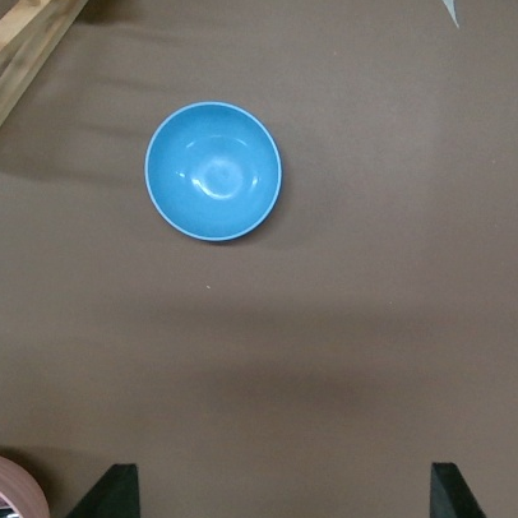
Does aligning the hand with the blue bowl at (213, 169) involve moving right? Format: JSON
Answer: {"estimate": false}
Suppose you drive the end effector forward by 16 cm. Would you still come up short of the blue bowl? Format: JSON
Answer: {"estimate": true}
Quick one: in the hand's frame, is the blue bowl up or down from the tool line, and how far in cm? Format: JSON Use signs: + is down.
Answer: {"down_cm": -15.5}
